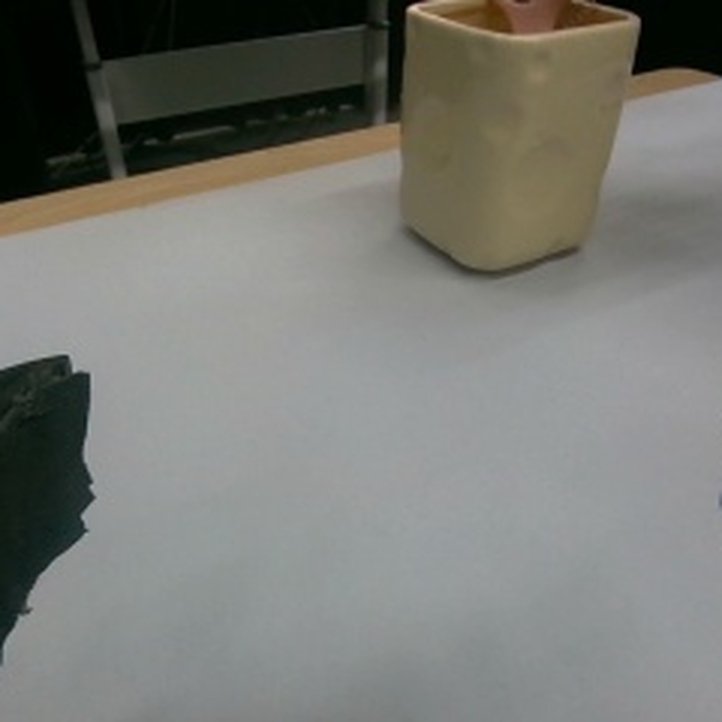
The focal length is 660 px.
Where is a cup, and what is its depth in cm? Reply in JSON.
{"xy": [512, 97], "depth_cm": 26.6}
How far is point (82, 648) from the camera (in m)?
0.178
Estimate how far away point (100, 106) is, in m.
1.531
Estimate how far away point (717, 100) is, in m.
0.535
